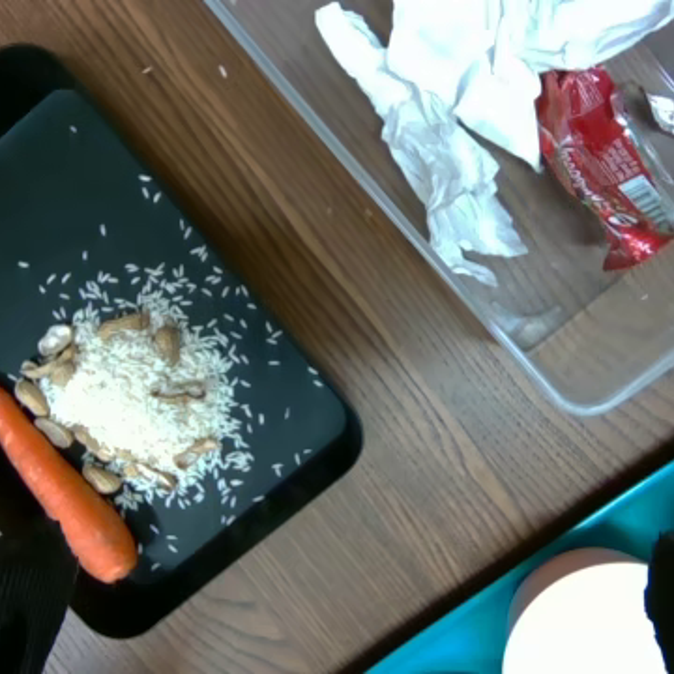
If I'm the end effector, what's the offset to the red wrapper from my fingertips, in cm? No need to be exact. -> right 12, up 2, forward 25
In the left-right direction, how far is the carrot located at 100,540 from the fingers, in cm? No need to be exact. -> left 14
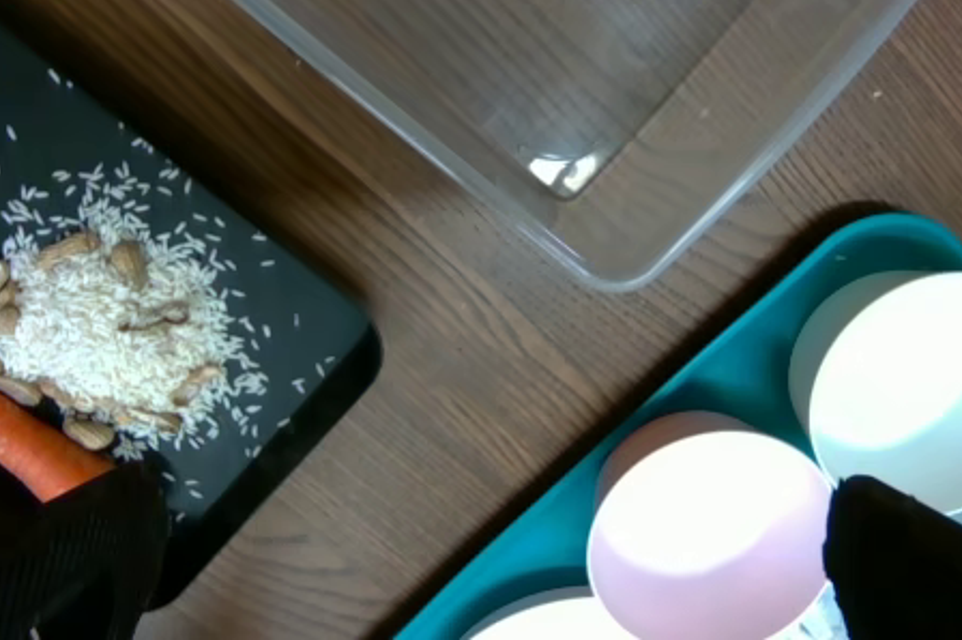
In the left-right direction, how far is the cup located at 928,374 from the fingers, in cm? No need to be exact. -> right 21
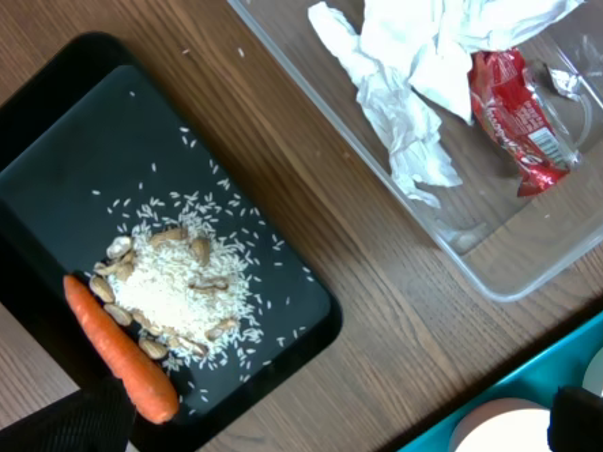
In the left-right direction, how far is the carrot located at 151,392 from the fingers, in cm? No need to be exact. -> left 14
